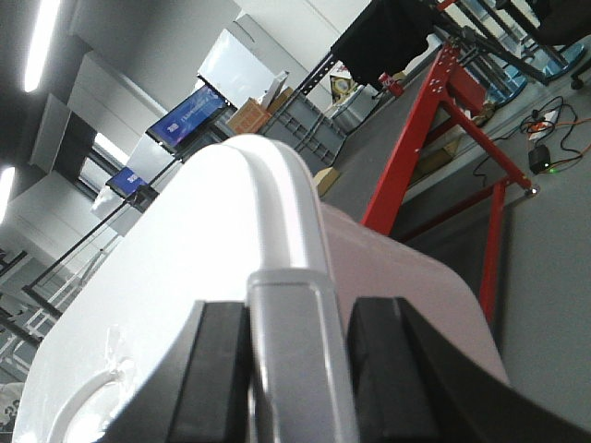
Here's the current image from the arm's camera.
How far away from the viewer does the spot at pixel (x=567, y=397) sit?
In camera coordinates, the spot at pixel (x=567, y=397) has a depth of 1.24 m.
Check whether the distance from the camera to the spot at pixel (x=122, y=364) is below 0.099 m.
no
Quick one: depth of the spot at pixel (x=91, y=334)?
The spot at pixel (x=91, y=334) sits 0.22 m from the camera.
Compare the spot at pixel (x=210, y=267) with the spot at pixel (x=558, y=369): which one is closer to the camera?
Comparing how far the spot at pixel (x=210, y=267) and the spot at pixel (x=558, y=369) are from the camera, the nearer is the spot at pixel (x=210, y=267).
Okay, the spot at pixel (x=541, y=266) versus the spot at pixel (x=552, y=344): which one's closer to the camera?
Between the spot at pixel (x=541, y=266) and the spot at pixel (x=552, y=344), the lens is nearest to the spot at pixel (x=552, y=344).
